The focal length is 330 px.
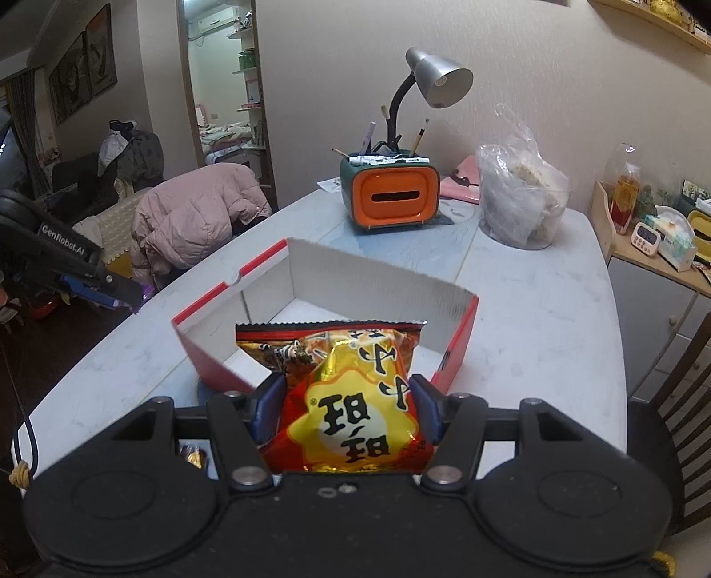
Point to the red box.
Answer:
[209,298]

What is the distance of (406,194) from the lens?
0.635m

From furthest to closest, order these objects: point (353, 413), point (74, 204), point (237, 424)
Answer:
point (74, 204) > point (353, 413) > point (237, 424)

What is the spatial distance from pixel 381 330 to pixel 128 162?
2.134 m

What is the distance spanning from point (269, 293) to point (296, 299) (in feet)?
0.213

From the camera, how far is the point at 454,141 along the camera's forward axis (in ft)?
3.042

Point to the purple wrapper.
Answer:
[148, 291]

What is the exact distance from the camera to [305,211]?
2.583 feet

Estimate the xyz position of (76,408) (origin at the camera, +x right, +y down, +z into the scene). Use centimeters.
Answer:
(-40.8, 15.8, 35.0)

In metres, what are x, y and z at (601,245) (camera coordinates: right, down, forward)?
(0.610, -0.139, 0.620)

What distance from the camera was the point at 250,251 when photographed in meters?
0.652

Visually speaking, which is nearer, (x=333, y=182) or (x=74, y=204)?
(x=333, y=182)

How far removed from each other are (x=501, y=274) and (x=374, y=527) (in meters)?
0.581

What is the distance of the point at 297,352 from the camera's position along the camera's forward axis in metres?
0.137

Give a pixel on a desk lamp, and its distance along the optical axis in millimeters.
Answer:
(438, 80), 594 millimeters

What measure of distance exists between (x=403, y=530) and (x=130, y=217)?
2.069 meters

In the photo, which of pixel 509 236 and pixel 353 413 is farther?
pixel 509 236

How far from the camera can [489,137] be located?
2.825 ft

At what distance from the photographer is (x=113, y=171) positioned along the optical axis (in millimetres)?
1546

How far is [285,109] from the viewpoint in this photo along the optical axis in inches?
45.04
